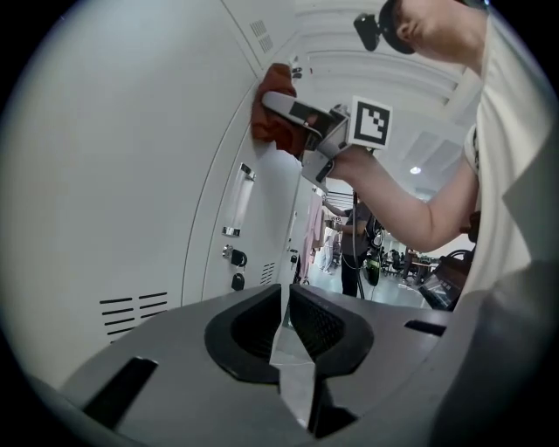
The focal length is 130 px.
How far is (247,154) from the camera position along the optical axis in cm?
17.7

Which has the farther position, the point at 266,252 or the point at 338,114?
the point at 266,252

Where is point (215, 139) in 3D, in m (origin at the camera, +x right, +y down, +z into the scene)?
(-0.073, -0.093, 0.123)

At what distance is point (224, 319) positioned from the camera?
5.5cm

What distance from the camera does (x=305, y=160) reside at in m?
0.198

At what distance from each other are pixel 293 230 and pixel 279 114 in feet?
1.177

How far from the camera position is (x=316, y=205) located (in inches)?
49.50

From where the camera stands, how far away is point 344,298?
77mm

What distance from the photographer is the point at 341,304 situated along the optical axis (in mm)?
69

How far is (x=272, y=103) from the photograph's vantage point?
0.148m

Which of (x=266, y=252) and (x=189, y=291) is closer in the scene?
(x=189, y=291)

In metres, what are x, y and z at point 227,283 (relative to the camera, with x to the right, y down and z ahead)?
(-0.081, 0.092, 0.182)

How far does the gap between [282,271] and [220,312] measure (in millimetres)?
391

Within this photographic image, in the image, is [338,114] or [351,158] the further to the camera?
[351,158]

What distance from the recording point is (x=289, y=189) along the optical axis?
360 millimetres

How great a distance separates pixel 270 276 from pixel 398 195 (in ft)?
1.130

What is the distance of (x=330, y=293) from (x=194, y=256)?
137mm

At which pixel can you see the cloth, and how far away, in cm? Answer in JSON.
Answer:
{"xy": [272, 121], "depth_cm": 16.4}
